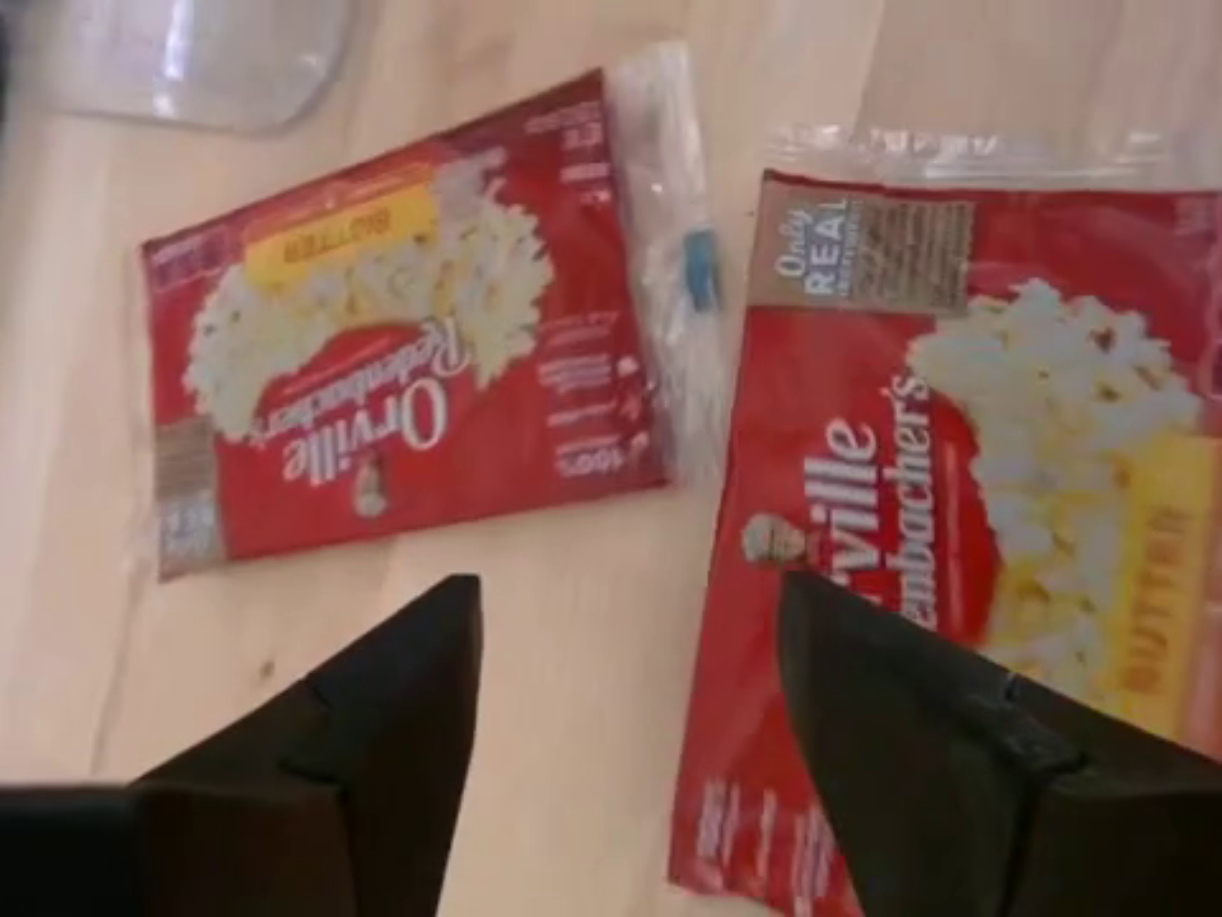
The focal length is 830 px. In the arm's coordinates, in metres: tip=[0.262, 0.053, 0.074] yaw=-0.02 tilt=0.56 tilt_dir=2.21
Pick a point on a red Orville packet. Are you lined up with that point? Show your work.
Red Orville packet: pixel (1032, 355)
Going straight down, the gripper lands at: (734, 581)
Error right in the picture ~ 0.058 m
Error up in the picture ~ 0.044 m
Picture right, in the arm's axes = (cos(yaw), sin(yaw)) = (cos(-0.02), sin(-0.02)) = (1.000, -0.020)
Picture up, in the arm's axes = (-sin(yaw), cos(yaw)) = (0.020, 1.000)
Move = error right * picture right + error up * picture up = 0.058 * (1.000, -0.020) + 0.044 * (0.020, 1.000) = (0.059, 0.043) m
Goal = tip + move = (0.262, 0.053) + (0.059, 0.043) = (0.321, 0.096) m
Distance to move = sqrt(0.059**2 + 0.043**2) = 0.073 m
Lined up (within 0.02 m)? 0.073 >= 0.02, so no
